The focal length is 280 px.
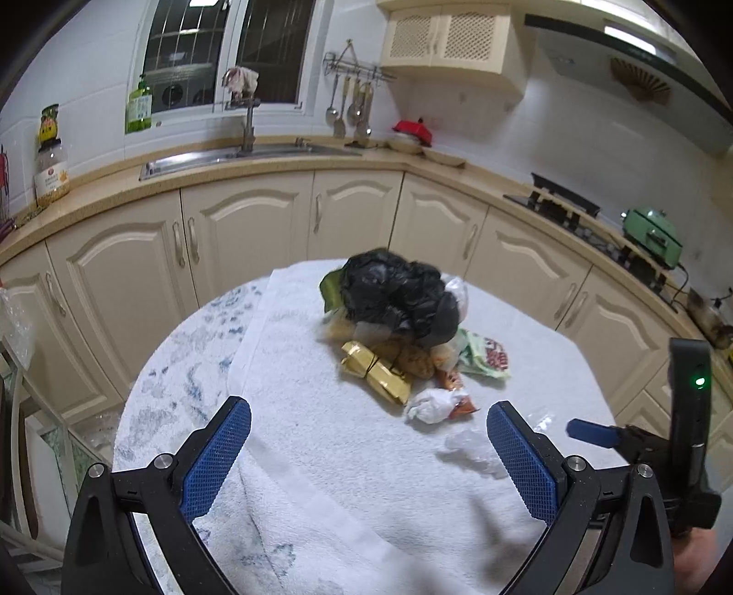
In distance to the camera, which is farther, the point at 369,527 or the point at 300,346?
the point at 300,346

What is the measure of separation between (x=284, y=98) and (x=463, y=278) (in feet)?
4.081

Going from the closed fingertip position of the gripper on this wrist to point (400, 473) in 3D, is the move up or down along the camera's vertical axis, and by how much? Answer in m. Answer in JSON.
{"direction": "down", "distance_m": 0.111}

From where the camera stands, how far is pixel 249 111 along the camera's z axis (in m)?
0.915

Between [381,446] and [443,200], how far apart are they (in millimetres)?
1056

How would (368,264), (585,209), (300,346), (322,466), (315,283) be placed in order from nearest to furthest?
(322,466) → (368,264) → (300,346) → (315,283) → (585,209)

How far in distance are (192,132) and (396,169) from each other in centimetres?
92.0

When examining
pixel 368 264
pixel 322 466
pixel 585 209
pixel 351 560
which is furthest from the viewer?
pixel 585 209

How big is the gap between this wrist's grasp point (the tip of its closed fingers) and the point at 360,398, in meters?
0.189

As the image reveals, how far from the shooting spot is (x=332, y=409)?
0.975 feet

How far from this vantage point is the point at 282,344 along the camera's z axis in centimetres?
35.9

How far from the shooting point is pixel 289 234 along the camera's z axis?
3.251 feet

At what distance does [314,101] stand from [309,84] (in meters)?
0.104

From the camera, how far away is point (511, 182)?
1.216 meters

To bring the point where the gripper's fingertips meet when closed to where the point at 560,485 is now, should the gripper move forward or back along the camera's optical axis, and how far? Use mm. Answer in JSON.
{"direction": "back", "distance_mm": 72}

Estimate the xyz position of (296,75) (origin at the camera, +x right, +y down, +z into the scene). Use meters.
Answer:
(-0.355, -1.238, 1.043)

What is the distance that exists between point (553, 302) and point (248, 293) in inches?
38.41

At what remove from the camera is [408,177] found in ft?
3.763

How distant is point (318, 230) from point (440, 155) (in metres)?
0.831

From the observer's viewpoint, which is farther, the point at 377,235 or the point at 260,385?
the point at 377,235

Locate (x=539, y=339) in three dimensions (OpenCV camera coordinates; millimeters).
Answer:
(301, 33, 443)

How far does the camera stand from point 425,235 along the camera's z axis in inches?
47.91

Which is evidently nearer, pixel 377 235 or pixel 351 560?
pixel 351 560

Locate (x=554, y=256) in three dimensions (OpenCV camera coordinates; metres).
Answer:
(0.644, -0.220, 0.831)

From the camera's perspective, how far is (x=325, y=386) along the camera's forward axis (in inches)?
12.57

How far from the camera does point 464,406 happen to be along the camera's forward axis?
29.8 centimetres

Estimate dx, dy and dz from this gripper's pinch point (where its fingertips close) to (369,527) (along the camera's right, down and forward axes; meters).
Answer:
(0.002, 0.142, 0.073)
